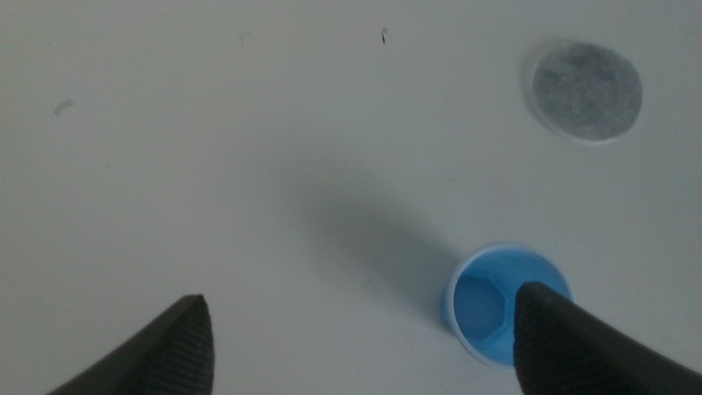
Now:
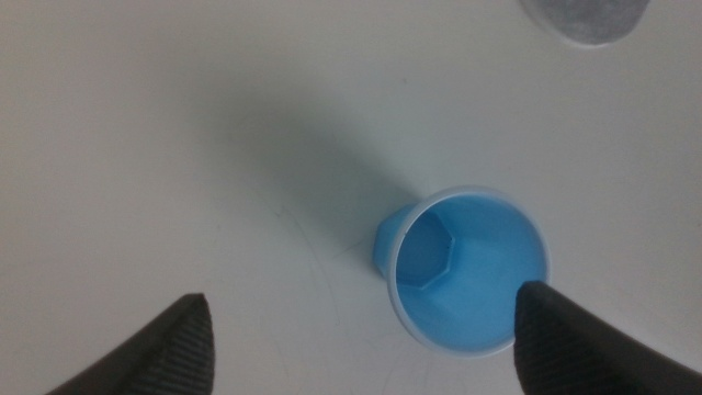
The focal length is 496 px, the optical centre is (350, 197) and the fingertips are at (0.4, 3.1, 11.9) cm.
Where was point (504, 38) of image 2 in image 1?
[526, 143]
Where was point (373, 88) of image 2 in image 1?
[429, 187]
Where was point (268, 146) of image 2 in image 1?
[354, 235]
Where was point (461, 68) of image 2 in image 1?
[495, 167]
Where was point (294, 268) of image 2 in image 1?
[379, 325]
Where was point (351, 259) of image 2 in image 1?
[424, 318]
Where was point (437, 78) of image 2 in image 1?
[477, 176]
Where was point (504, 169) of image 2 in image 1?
[541, 240]
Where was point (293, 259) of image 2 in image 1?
[378, 318]
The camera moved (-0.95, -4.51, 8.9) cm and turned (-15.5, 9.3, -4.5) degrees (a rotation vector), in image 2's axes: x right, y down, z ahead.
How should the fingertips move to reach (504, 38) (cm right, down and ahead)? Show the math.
Match in image 1: (526, 143)
Lens distortion: small
Without the rotation = (526, 143) rotated by (15.5, -9.3, 4.5) degrees = (456, 17)
Shift in x = 456 - 504 = -48 px
Pixels from centre = 456 - 350 = 106 px
Depth = (focal length * move right - pixels from centre * move ahead) / shift = (496 * (-0.95) - 106 * 8.9) / (-48) = (-471.2 - 943.4) / (-48) = -1414.6 / (-48) = 29.5 cm
Right of the camera = (x - centre x) * depth / focal length = (504 - 350) * 29.5 / 496 = 9.2 cm
Down from the camera = (y - centre y) * depth / focal length = (38 - 197) * 29.5 / 496 = -9.5 cm
From the fingertips = (right, down, depth) - fingertips = (9.2, -9.5, 29.5) - (0.4, 3.1, 11.9) = (8.8, -12.6, 17.6) cm
Between the fingers? no
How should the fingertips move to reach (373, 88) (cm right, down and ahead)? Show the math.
Match in image 1: (429, 187)
Lens distortion: small
Without the rotation = (429, 187) rotated by (15.5, -9.3, 4.5) degrees = (355, 53)
Shift in y = 53 - 88 = -35 px
Pixels from centre = 53 - 197 = -144 px
Depth = (focal length * move down - pixels from centre * move ahead) / shift = (496 * (-4.51) - (-144) * 8.9) / (-35) = (-2236.96 - (-1281.6)) / (-35) = -955.36 / (-35) = 27.3 cm
Right of the camera = (x - centre x) * depth / focal length = (373 - 350) * 27.3 / 496 = 1.3 cm
Down from the camera = (y - centre y) * depth / focal length = (88 - 197) * 27.3 / 496 = -6.0 cm
From the fingertips = (right, down, depth) - fingertips = (1.3, -6.0, 27.3) - (0.4, 3.1, 11.9) = (0.9, -9.1, 15.4) cm
Between the fingers? no
